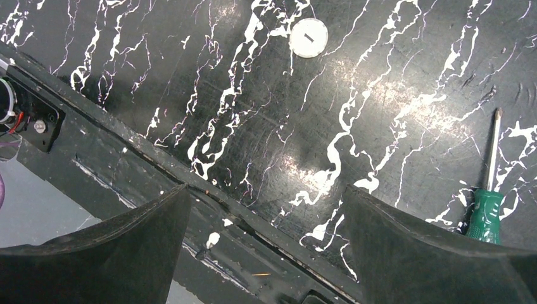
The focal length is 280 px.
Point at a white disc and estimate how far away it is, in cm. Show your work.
Location: (308, 39)
Edge pixels: (304, 57), (312, 18)
Apparent span = √((312 − 304)² + (57 − 18)²) = 40 px
Actual span ≈ 3.9 cm
Depth = focal length × actual span / apparent span = 280 × 3.9 / 40 = 27.3 cm
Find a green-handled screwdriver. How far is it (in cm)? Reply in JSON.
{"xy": [484, 230], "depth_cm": 24.2}
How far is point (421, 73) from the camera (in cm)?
26.0
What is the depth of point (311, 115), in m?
0.292
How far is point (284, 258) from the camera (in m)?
0.323
